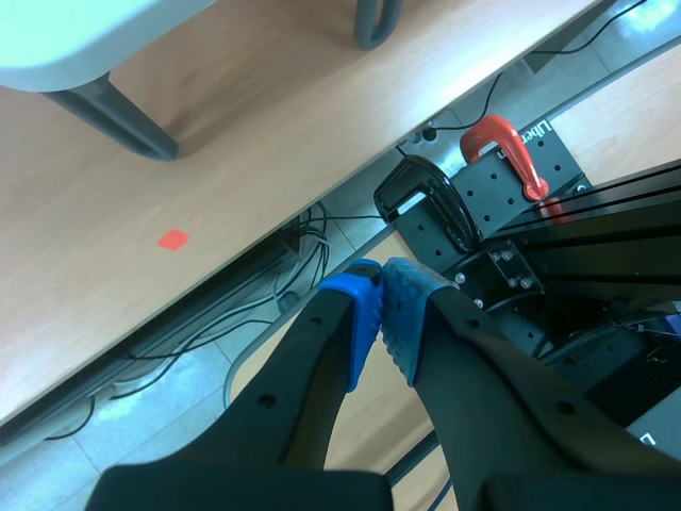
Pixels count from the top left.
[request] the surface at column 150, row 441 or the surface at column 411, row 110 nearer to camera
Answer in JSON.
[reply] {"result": "surface at column 411, row 110"}
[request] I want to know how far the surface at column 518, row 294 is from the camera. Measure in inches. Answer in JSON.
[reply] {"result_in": 15.0}
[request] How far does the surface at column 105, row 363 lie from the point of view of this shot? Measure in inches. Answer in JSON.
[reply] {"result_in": 22.6}
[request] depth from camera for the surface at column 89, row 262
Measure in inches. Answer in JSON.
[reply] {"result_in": 16.4}
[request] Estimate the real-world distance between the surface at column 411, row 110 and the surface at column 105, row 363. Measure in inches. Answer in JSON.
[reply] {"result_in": 20.4}
